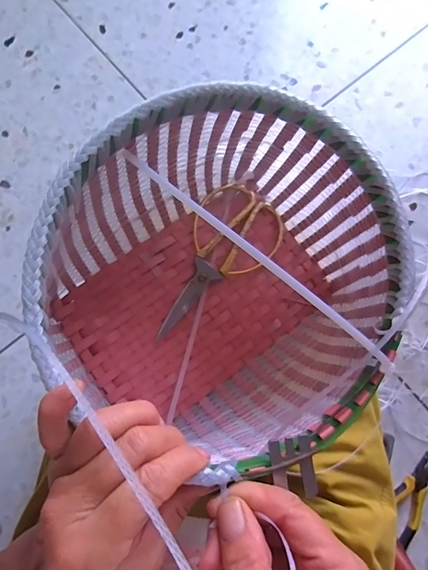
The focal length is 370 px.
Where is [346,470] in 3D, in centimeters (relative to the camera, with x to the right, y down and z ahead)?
(12.5, 17.5, 35.0)

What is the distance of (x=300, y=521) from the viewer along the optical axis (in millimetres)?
187

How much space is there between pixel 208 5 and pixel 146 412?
1093mm

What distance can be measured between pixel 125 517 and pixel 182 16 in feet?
3.655

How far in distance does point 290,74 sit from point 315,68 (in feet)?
0.212

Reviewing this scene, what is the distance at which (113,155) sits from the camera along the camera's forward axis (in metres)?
0.247

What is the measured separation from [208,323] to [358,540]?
23.7 cm

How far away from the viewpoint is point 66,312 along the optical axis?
0.364m

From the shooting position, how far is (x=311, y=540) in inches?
7.18

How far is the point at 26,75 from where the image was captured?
91.6cm

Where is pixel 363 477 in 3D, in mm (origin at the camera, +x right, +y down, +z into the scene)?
(144, 186, 357)

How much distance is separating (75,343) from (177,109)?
0.768 ft

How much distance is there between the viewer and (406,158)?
87.5cm

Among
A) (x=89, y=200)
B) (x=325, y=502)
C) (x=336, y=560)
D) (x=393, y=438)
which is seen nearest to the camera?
(x=336, y=560)

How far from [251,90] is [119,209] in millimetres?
157

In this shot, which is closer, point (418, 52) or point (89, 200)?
point (89, 200)

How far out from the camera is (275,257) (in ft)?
1.332

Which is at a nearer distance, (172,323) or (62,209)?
(62,209)

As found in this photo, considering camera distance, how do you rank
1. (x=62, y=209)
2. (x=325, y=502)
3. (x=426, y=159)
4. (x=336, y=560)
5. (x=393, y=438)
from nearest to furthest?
(x=336, y=560) → (x=62, y=209) → (x=325, y=502) → (x=393, y=438) → (x=426, y=159)

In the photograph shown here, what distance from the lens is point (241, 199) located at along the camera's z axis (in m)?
0.411

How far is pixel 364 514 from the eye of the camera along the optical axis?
0.342 metres

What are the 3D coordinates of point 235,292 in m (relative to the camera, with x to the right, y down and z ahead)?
(0.023, 0.008, 0.393)

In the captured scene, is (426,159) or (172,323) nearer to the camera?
(172,323)
